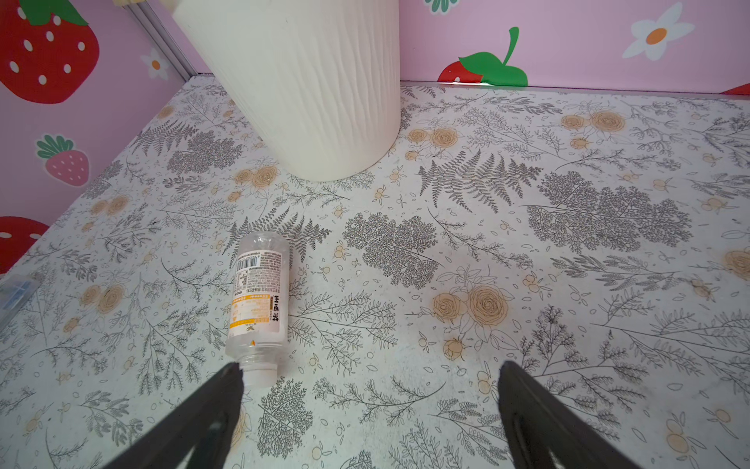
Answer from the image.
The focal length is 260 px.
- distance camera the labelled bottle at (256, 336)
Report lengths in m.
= 0.247
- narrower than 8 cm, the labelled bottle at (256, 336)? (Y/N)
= Y
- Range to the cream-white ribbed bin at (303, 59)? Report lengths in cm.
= 24.6
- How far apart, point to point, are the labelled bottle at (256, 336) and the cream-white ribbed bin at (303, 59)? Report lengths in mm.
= 246
